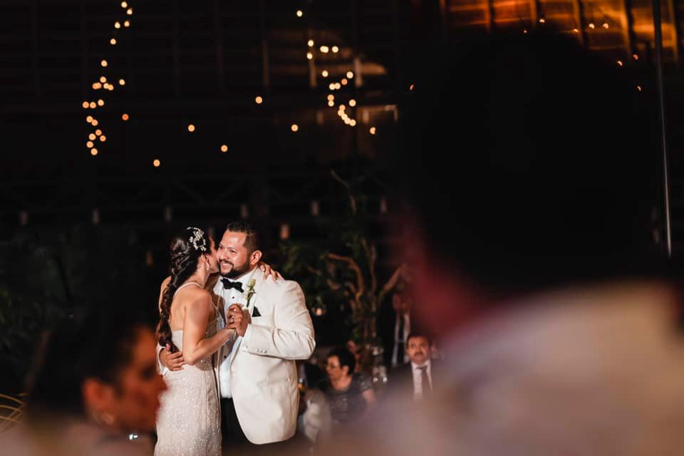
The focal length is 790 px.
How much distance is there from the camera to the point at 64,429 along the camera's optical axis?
2.93m

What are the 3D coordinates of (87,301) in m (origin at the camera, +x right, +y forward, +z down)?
(-1.92, 5.97, 0.56)

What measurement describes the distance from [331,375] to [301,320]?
5.08 ft

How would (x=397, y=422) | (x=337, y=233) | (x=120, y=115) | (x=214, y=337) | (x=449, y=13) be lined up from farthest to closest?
(x=120, y=115) → (x=337, y=233) → (x=397, y=422) → (x=214, y=337) → (x=449, y=13)

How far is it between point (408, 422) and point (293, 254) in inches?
142

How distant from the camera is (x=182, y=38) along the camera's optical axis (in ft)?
27.4

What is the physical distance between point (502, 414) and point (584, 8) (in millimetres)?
826

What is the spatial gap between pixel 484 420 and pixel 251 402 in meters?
1.39

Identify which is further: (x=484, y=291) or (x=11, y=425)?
(x=11, y=425)

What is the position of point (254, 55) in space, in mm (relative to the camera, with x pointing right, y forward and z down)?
(-929, 8406, -1830)

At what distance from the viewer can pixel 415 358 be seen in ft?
14.0

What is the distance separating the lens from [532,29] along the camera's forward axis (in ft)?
4.75

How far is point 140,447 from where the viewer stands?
2.87 meters

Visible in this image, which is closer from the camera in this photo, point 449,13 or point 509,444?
point 509,444

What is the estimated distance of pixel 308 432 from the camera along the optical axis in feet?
12.9

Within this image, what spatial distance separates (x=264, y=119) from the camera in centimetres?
830

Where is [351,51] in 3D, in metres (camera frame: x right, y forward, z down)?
(0.10, 8.36, -1.87)

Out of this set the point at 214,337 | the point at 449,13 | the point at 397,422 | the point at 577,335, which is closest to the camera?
the point at 577,335

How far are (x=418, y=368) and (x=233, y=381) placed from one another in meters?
1.62

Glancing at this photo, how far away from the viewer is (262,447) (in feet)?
9.05

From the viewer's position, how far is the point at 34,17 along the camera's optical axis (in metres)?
8.27

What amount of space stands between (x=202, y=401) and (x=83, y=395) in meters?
0.57

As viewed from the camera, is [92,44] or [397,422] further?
[92,44]
